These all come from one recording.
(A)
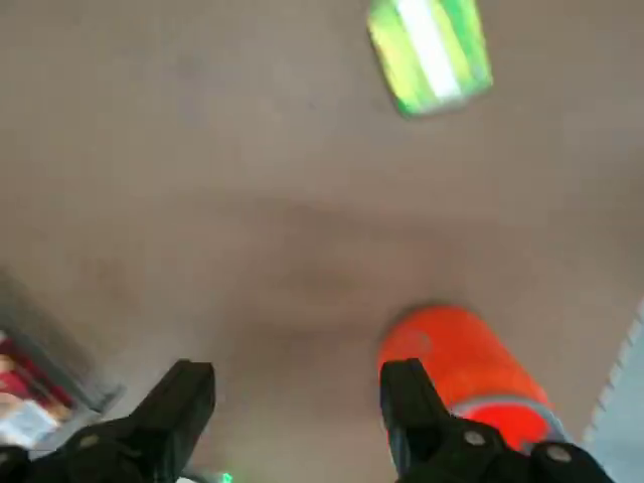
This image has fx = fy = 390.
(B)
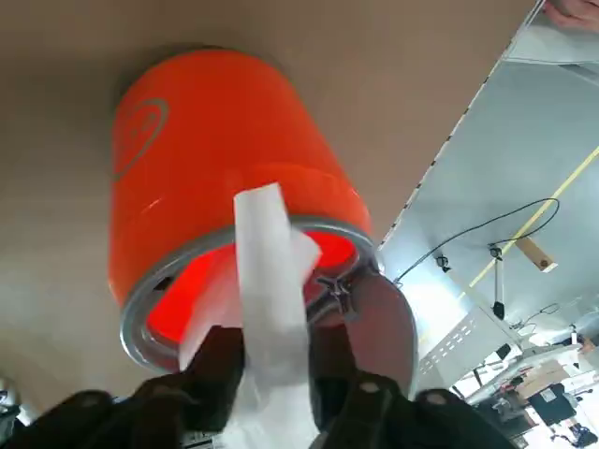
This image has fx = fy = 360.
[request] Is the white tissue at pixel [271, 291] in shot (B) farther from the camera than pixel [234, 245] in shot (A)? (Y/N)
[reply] N
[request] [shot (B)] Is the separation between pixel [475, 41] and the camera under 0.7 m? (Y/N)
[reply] Y
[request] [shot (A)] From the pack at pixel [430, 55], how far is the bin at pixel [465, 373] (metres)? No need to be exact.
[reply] 0.35 m
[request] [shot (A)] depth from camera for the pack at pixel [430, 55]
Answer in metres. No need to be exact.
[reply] 0.43 m
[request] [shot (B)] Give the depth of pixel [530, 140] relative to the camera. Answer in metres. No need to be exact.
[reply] 1.73 m
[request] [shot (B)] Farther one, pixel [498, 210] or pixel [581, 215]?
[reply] pixel [581, 215]
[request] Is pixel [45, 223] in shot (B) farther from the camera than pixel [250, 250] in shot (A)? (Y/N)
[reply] N
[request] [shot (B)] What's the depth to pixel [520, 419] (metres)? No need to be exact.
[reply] 2.06 m
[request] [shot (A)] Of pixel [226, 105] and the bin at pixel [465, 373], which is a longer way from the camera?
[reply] pixel [226, 105]
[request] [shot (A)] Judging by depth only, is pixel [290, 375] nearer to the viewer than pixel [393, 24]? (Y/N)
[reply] N
